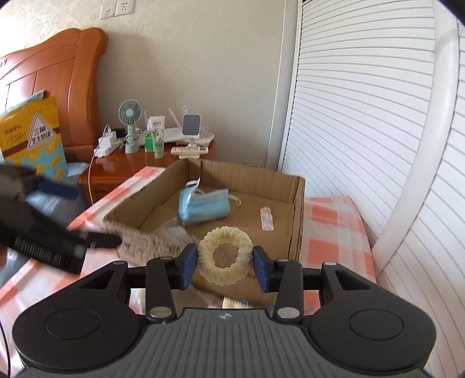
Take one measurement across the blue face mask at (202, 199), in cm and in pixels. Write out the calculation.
Physical size: about 8.6 cm
Endpoints: (178, 205), (228, 194)
Apparent size = sqrt((228 - 178)^2 + (205 - 194)^2) = 51 px
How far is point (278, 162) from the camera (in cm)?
104.5
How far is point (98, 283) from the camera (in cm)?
7.8
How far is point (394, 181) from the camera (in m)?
0.324
